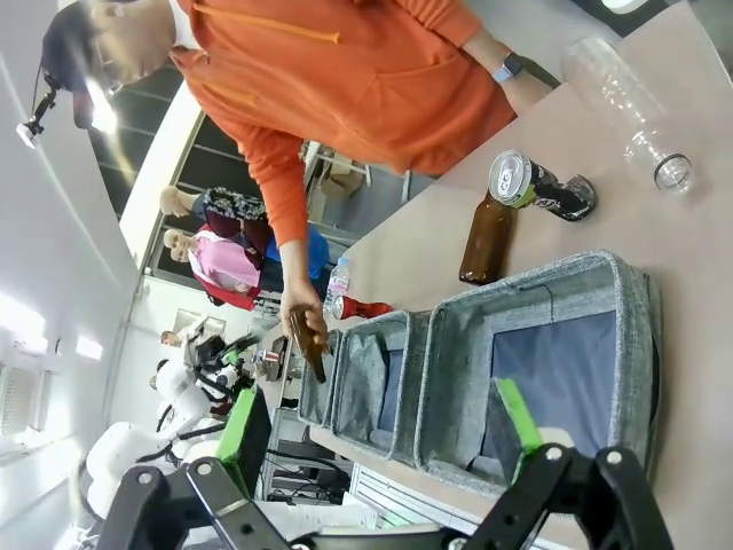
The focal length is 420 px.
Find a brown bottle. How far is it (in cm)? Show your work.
Pixel: (487, 245)
Edges: (468, 236), (506, 246)
Apparent size = √((506 - 468)² + (246 - 236)²) = 39 px
Real size ≈ 5.6 cm
Distance = focal length × real size / apparent size = 420 × 5.6 / 39 = 60.3 cm
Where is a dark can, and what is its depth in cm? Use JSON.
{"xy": [520, 183], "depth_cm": 38.6}
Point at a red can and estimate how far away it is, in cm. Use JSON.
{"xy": [345, 308], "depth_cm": 85.8}
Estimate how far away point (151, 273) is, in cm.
549.9
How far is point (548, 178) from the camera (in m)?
0.39
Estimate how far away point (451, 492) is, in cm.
52.9
